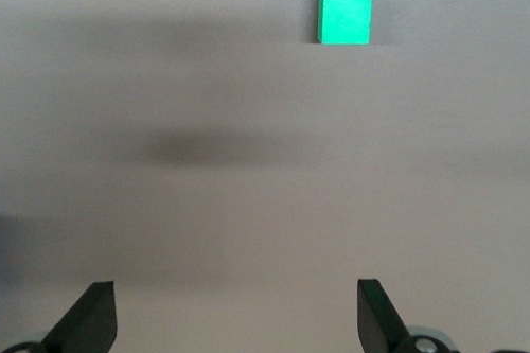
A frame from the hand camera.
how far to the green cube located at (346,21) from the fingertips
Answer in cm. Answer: 21.4 cm.
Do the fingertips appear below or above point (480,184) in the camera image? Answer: Below.
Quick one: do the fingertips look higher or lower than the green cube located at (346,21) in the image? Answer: Lower.
